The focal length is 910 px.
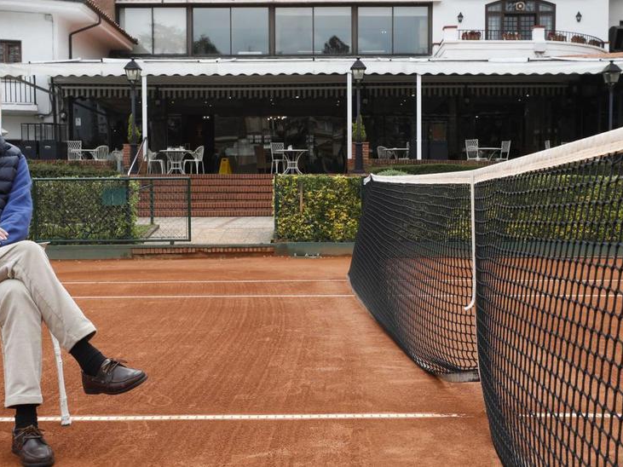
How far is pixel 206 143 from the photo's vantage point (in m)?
29.5

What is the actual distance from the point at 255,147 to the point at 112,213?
14857mm

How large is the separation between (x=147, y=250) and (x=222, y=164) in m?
14.2

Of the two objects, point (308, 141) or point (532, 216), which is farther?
point (308, 141)

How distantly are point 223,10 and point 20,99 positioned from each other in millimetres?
7392

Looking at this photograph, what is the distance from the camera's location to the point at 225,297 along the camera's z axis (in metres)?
9.38

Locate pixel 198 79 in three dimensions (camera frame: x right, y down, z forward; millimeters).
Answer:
(-3271, -4445, 26296)

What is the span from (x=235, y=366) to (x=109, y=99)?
22926 millimetres

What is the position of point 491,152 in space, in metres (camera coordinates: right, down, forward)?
(5.56, -2.52, 27.89)

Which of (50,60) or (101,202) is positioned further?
(50,60)

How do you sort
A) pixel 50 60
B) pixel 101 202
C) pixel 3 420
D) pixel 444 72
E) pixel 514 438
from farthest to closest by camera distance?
pixel 50 60 > pixel 444 72 > pixel 101 202 > pixel 3 420 > pixel 514 438

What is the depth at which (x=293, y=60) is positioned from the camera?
2316 cm

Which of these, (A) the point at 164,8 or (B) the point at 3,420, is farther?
(A) the point at 164,8

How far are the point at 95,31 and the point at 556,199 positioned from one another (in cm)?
2627

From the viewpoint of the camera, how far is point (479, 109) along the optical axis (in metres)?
28.4

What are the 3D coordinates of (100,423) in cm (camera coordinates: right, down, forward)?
(-101, 91, 436)

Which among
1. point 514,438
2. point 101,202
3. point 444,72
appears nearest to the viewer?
point 514,438

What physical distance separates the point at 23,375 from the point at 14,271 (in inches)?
18.2

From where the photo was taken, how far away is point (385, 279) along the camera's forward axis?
791 cm

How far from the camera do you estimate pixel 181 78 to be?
84.8 ft

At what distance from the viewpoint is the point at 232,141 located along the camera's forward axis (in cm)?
2928

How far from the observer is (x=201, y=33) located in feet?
97.8

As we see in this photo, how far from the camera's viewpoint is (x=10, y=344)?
3769 millimetres
